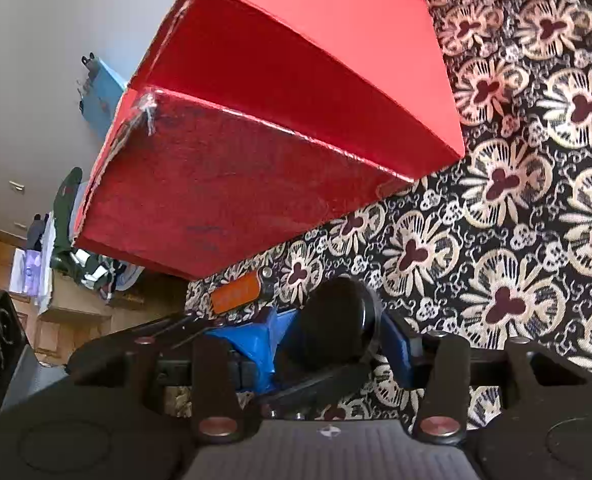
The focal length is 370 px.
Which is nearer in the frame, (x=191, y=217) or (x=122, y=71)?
(x=191, y=217)

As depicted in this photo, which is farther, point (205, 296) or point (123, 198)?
point (205, 296)

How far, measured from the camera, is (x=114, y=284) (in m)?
0.83

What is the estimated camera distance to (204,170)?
0.17m

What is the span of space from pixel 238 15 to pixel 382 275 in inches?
5.10

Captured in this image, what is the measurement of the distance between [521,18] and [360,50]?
3.88 inches

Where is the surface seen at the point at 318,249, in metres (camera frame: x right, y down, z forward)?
(0.013, 0.005, 0.222)

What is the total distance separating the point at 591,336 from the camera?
3.58 inches

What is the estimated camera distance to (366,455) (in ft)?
0.16

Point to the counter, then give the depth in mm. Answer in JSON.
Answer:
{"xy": [586, 147], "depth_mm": 106}

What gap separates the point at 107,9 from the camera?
651 millimetres

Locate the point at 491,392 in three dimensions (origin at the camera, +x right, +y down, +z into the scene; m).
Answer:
(0.070, 0.057, 0.116)

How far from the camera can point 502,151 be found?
0.14m

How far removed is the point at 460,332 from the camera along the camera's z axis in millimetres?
133

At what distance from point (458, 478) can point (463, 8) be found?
0.23m

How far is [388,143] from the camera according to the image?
147 mm

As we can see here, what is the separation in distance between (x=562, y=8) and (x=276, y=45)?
13.9cm

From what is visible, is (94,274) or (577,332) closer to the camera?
(577,332)
